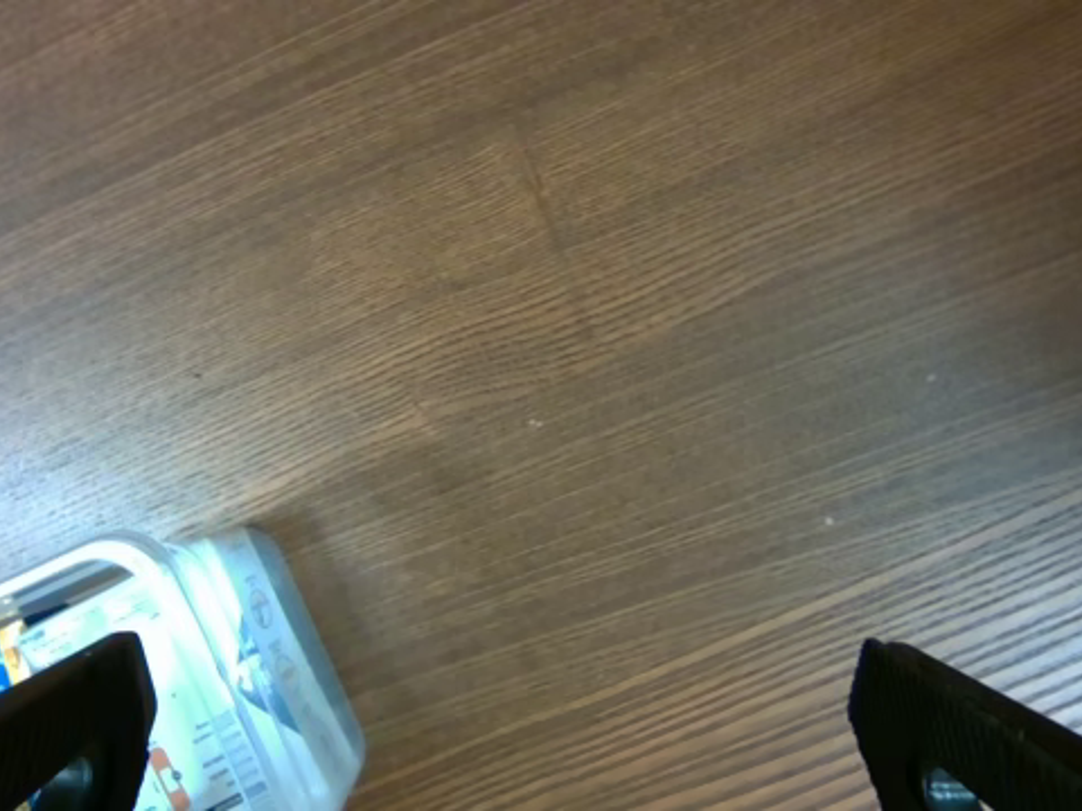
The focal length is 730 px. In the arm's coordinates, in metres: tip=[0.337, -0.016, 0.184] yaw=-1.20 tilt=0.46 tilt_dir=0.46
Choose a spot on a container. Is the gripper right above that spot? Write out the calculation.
Container: at (260, 746)
Going straight down, the gripper lands at: (544, 506)
Gap right in the image: about -0.097 m
Gap up in the image: about -0.079 m
Image right, in the arm's axes = (cos(yaw), sin(yaw)) = (cos(-1.20), sin(-1.20)) = (0.362, -0.932)
Image up, in the arm's axes = (-sin(yaw), cos(yaw)) = (0.932, 0.362)
Move = gap right * image right + gap up * image up = -0.097 * (0.362, -0.932) + (-0.079) * (0.932, 0.362) = (-0.109, 0.062) m
Target = tip + move = (0.337, -0.016) + (-0.109, 0.062) = (0.228, 0.046) m
Length of the move = sqrt((-0.109)^2 + 0.062^2) = 0.125 m
Lined up (within 0.02 m)? 0.125 >= 0.02, so no
